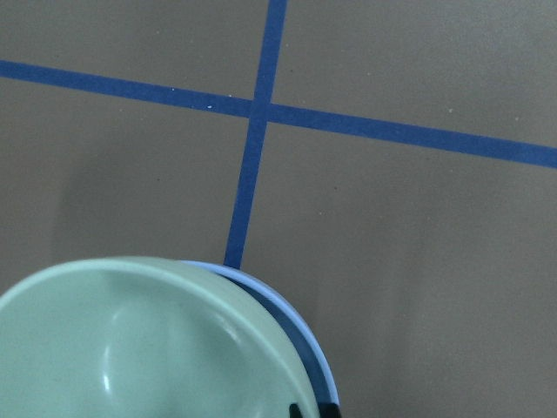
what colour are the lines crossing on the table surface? The crossing lines are blue.
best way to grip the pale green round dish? Pinch the rim gently, lift slowly.
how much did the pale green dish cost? Can't tell from a photo.
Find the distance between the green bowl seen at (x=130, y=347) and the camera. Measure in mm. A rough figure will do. about 192 millimeters
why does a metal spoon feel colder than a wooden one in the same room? Metal conducts heat away from your hand faster than wood does.
